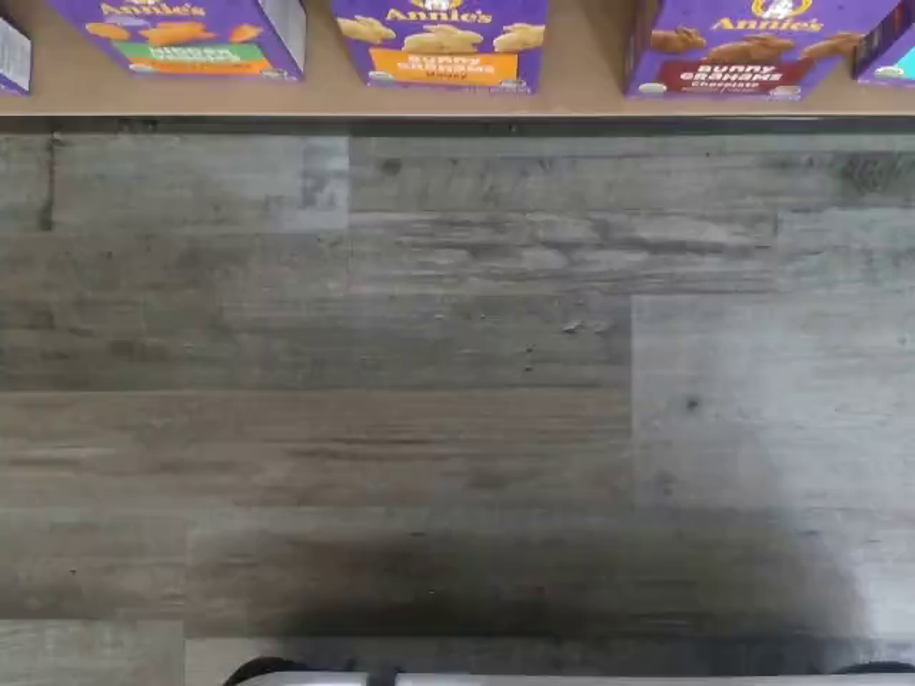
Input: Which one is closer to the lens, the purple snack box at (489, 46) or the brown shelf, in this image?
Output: the purple snack box
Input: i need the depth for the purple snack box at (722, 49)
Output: approximately 58.2 cm
